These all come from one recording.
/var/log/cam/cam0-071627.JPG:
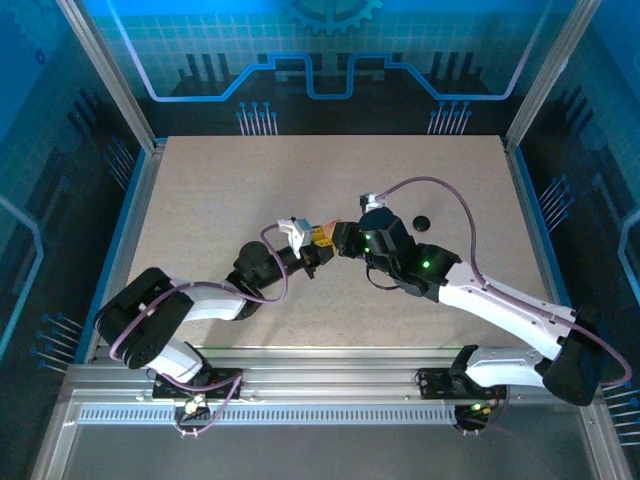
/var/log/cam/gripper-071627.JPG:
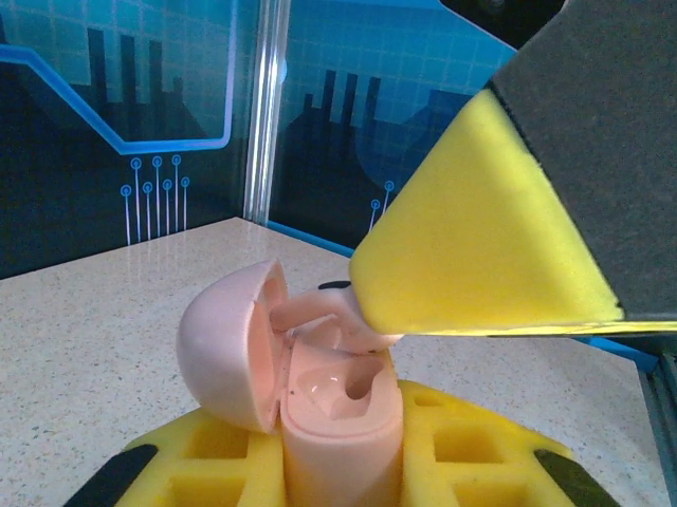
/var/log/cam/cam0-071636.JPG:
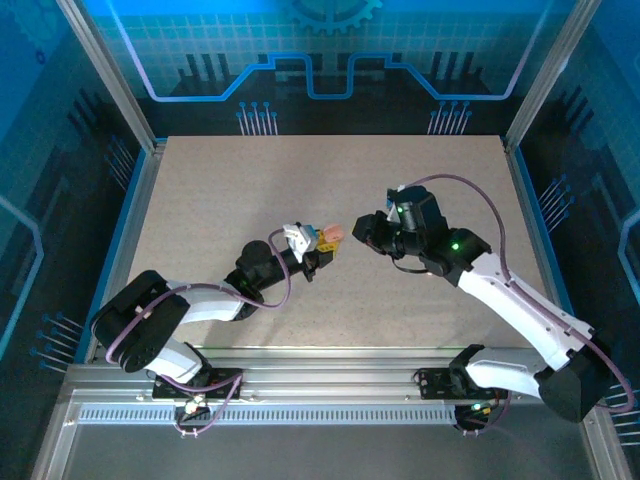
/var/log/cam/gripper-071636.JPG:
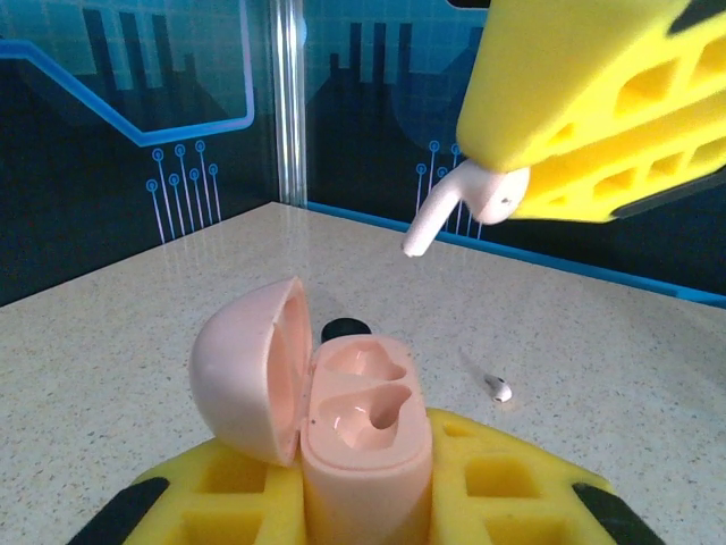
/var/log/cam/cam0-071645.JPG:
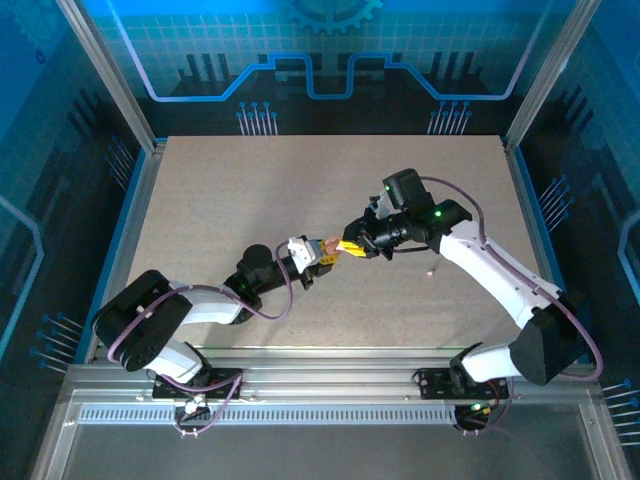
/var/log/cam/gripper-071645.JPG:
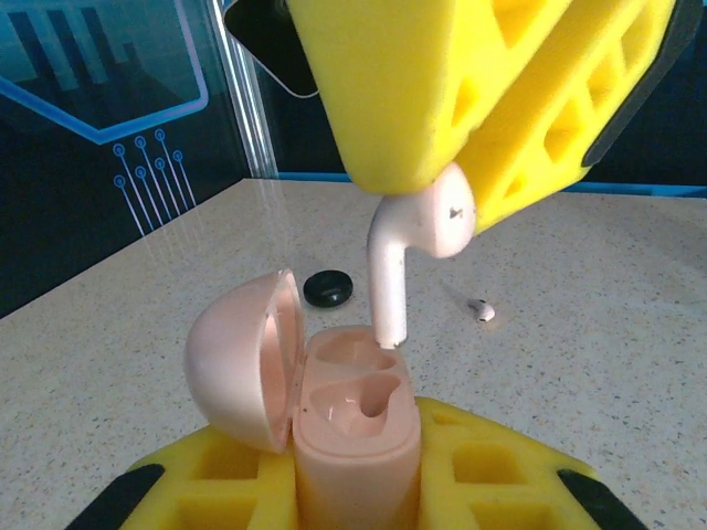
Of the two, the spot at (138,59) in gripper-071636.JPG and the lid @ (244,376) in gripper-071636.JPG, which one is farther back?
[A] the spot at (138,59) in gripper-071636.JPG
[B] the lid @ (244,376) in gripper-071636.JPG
A

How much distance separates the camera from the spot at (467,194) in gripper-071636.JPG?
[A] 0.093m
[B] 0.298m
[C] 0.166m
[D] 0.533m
A

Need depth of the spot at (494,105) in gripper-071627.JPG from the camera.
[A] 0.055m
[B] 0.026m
A

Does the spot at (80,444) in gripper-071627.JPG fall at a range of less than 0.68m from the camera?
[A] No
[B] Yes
B

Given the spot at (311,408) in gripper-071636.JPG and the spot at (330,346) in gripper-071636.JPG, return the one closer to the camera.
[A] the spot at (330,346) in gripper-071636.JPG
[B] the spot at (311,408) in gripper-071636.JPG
B

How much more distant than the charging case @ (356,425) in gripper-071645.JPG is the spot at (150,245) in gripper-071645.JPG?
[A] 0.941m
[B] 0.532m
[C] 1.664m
B

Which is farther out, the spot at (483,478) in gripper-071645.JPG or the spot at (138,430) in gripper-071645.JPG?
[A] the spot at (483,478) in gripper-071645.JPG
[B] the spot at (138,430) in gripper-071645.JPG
B

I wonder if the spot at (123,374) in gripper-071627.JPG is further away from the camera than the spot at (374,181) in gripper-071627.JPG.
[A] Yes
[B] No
B

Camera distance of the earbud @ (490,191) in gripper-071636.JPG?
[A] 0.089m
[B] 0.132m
A

